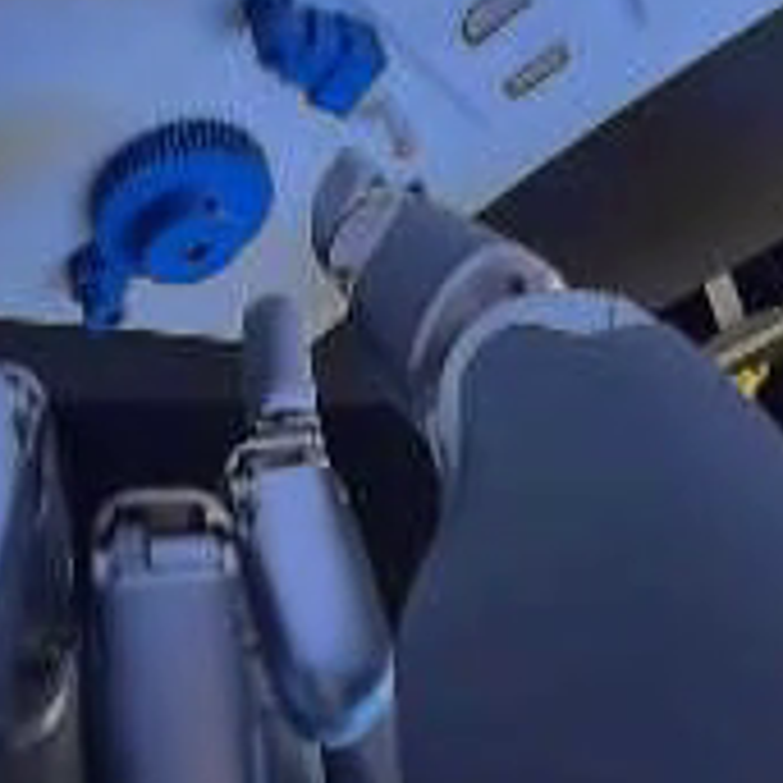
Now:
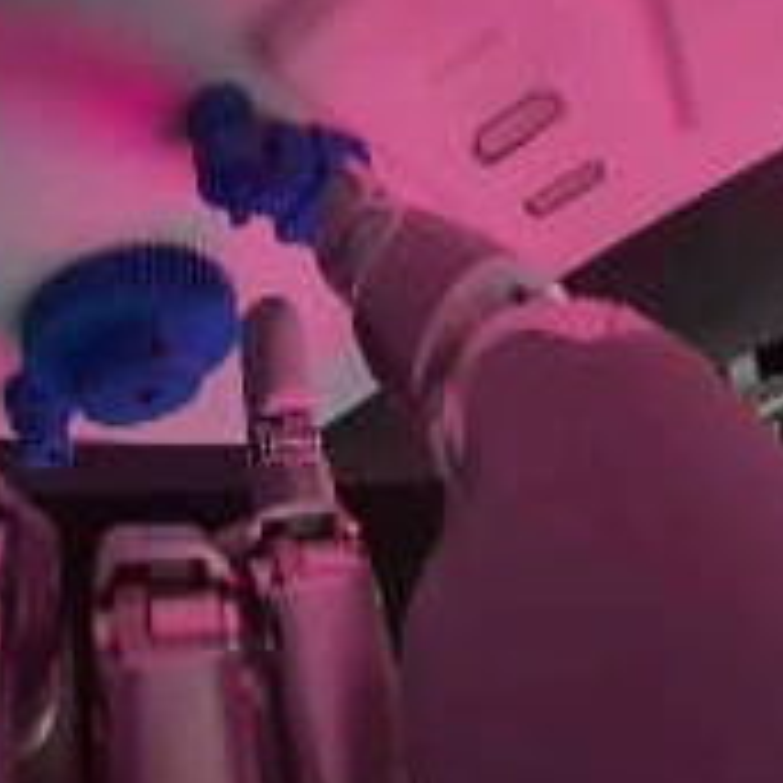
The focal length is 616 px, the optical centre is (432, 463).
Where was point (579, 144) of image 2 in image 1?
[545, 30]
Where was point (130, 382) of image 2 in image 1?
[183, 242]
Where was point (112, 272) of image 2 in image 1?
[166, 145]
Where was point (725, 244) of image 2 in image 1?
[686, 143]
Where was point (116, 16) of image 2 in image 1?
out of view
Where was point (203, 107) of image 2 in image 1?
out of view
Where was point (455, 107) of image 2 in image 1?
out of view
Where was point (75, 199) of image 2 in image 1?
[147, 77]
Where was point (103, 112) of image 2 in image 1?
[177, 1]
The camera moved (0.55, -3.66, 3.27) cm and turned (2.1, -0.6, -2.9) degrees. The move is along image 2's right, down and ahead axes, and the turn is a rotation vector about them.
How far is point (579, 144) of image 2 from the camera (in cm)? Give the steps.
Match in image 1: (545, 30)
Lens distortion: too large to triangulate
Depth by eye ≈ 15.6 cm
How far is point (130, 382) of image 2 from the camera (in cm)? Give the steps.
Match in image 1: (183, 242)
Lens distortion: too large to triangulate
Depth by eye ≈ 15.1 cm
